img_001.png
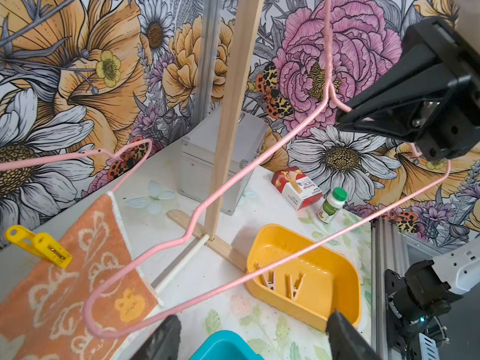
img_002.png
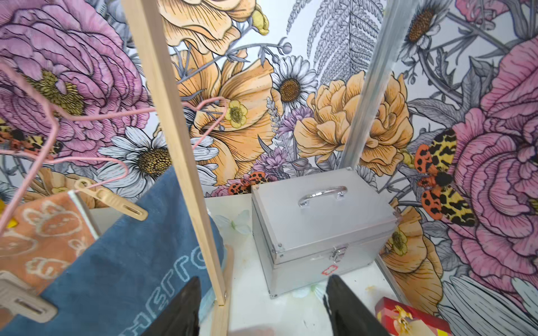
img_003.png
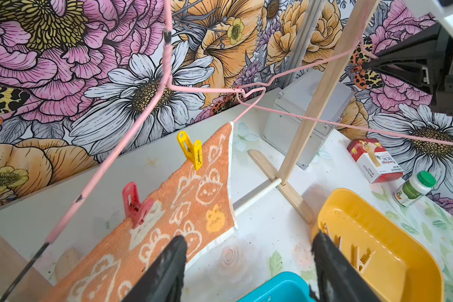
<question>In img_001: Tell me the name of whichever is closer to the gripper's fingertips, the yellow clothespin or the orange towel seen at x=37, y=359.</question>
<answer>yellow clothespin</answer>
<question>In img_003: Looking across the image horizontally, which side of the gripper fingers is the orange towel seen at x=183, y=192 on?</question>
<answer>left</answer>
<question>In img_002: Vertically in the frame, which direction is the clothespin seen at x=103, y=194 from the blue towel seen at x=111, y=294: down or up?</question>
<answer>up</answer>
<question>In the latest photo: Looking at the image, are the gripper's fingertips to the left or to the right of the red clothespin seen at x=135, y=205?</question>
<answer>right</answer>
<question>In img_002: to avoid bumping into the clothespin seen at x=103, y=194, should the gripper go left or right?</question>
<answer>right</answer>
